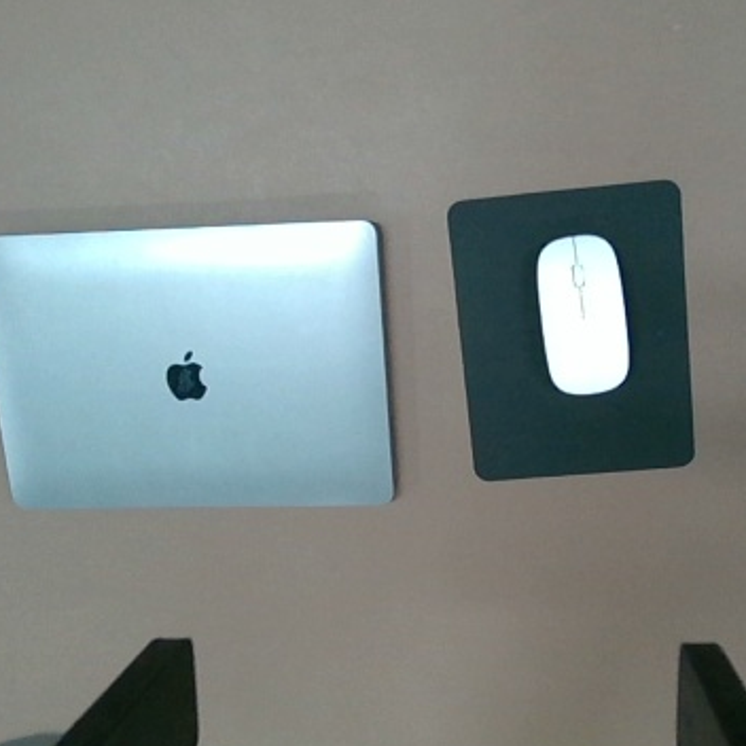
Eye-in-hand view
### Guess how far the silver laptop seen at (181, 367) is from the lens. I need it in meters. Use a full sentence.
Seen from the camera, the silver laptop seen at (181, 367) lies at a depth of 0.614m.

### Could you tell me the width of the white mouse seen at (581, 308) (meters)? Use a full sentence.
The physical width of the white mouse seen at (581, 308) comes out to 0.059m.

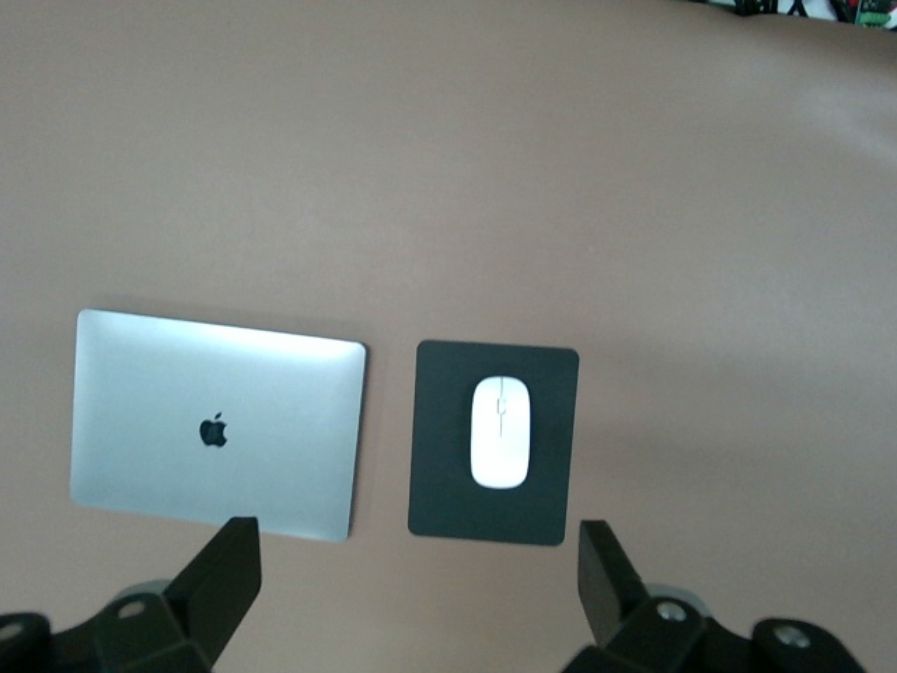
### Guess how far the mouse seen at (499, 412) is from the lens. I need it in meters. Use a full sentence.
Seen from the camera, the mouse seen at (499, 412) lies at a depth of 0.539m.

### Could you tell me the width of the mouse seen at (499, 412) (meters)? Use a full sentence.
The physical width of the mouse seen at (499, 412) comes out to 0.059m.

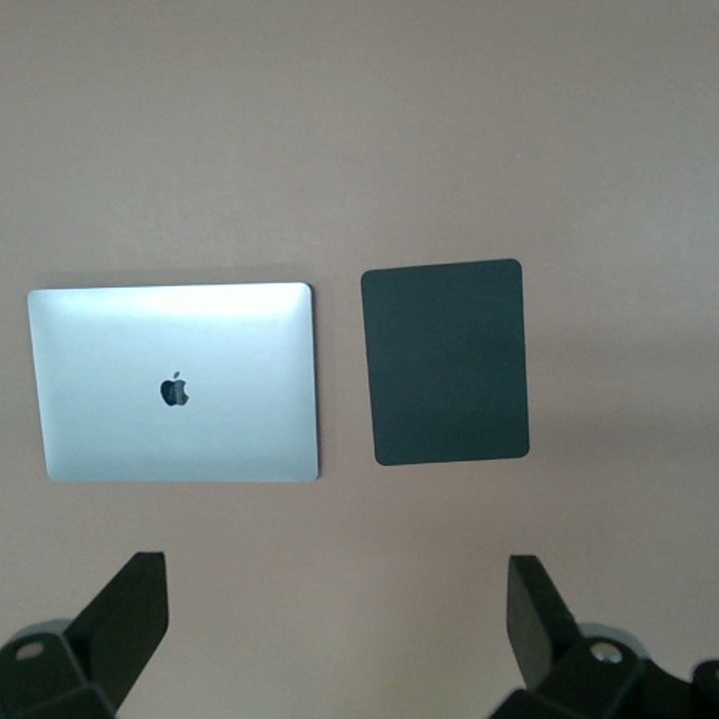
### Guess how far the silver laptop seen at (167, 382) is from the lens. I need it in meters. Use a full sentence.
Seen from the camera, the silver laptop seen at (167, 382) lies at a depth of 0.620m.

